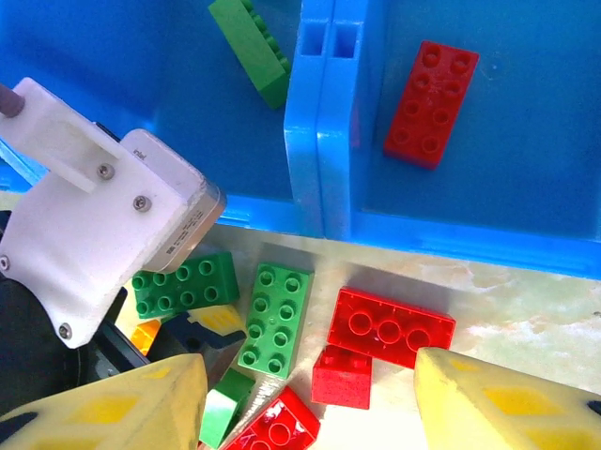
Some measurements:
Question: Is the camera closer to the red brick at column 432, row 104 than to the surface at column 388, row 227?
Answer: No.

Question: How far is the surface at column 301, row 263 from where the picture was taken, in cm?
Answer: 23.3cm.

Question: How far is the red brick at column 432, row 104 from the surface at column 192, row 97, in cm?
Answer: 15.8cm.

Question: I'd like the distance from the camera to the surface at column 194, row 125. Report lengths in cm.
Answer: 25.0cm.

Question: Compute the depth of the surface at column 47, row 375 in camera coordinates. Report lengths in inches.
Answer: 4.9in.

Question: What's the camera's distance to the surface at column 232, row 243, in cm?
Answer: 24.3cm.

